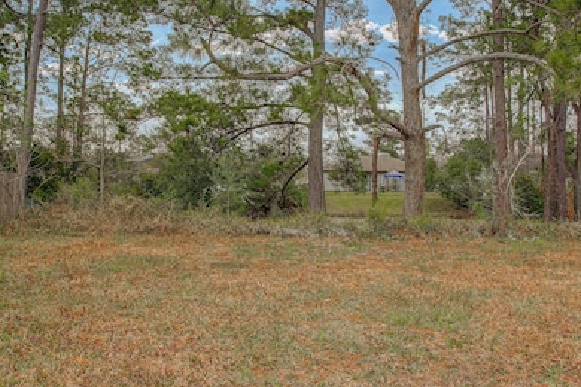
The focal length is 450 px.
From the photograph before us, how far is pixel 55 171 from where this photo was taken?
39.7ft

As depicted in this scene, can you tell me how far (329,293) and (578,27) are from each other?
17.6 ft

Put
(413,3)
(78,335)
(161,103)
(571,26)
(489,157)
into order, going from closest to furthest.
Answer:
(78,335), (571,26), (413,3), (161,103), (489,157)

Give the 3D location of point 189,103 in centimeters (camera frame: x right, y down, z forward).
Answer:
(-230, -209, 1032)

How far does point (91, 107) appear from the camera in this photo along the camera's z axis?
13735mm

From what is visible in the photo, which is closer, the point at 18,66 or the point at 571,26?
the point at 571,26

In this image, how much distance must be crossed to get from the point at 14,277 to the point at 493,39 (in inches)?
495

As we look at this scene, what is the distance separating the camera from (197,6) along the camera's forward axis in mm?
8038

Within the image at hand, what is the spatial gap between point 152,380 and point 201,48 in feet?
23.9

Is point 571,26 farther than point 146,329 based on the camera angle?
Yes

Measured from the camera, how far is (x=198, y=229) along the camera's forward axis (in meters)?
8.60

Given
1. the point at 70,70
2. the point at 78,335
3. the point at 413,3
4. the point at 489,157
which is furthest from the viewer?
the point at 489,157

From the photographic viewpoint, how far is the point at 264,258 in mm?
5860

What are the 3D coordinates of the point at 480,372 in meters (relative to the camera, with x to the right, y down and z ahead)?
(0.95, 0.89, 2.28)

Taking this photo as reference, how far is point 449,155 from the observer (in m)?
22.3

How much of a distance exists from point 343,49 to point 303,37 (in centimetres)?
138

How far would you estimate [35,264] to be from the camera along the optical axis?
17.0ft

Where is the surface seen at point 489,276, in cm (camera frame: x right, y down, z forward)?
(206, 84, 466)

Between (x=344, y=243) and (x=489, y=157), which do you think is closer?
(x=344, y=243)

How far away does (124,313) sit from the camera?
3.33 metres

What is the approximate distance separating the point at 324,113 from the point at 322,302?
249 inches

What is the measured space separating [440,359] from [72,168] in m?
12.3

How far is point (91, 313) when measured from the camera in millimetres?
3295
